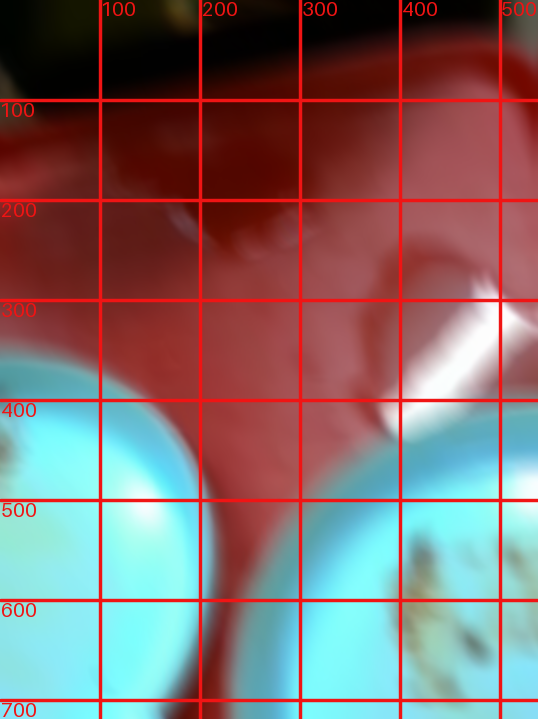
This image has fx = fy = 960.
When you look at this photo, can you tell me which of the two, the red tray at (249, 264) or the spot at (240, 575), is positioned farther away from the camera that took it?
red tray at (249, 264)
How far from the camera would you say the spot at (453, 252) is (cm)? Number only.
40
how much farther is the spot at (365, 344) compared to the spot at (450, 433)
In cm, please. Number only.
5
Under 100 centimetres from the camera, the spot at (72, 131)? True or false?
true
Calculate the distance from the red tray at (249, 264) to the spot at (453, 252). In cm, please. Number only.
9
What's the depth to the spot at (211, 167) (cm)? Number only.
46
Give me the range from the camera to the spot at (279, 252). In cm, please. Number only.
42
